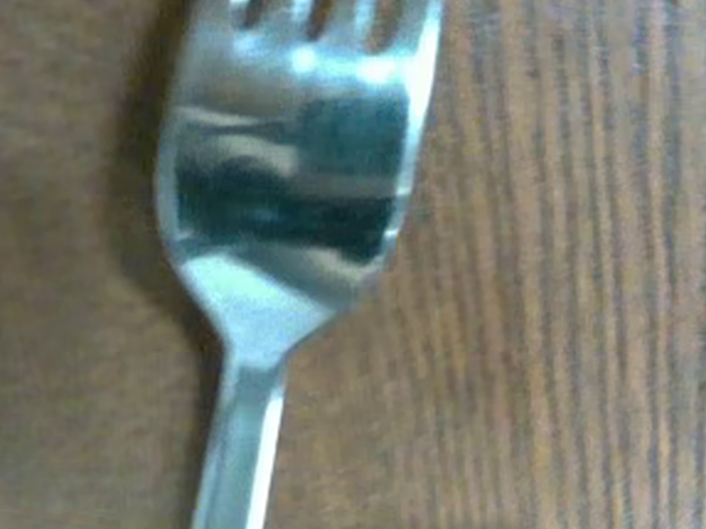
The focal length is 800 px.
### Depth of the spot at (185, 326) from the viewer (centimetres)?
11.0 cm.

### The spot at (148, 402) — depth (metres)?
0.113 m.

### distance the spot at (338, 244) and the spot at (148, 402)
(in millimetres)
44 mm.

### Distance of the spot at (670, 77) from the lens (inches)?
3.9 in.

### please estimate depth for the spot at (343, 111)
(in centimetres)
8.4 cm.

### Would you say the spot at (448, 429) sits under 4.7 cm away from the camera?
No.

